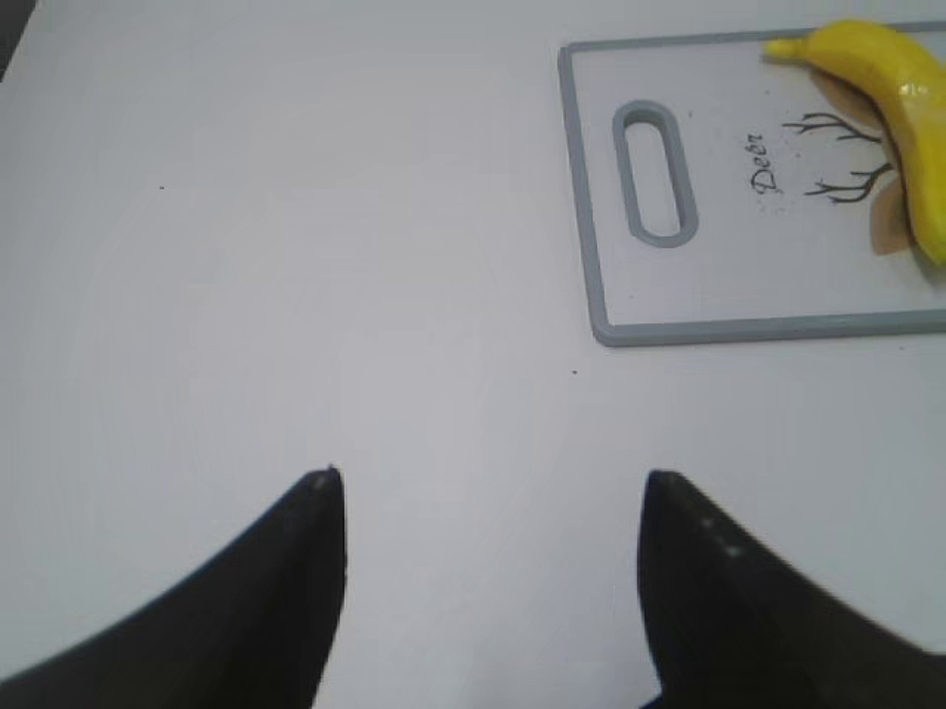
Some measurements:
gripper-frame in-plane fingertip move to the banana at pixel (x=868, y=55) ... Right 228 millimeters, then up 75 millimeters.
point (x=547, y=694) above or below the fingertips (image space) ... Below.
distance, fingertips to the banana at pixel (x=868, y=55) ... 438 millimeters.
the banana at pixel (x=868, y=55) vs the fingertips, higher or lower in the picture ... Higher.
